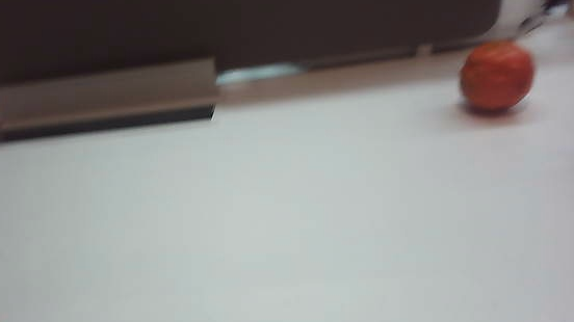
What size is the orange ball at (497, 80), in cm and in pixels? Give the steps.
Physical size ≈ 7.3 cm
Edge pixels: (497, 42), (497, 109)
Apparent size = 109 − 42 = 67 px
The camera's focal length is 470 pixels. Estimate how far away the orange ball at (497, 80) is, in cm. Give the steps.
Distance = focal length × physical size / apparent size = 470 × 7.3 / 67 = 51.2 cm
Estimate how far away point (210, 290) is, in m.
0.387
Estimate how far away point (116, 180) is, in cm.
56.9
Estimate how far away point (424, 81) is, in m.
0.662
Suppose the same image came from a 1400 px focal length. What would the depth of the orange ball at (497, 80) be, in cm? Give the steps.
Distance = focal length × physical size / apparent size = 1400 × 7.3 / 67 = 152.5 cm
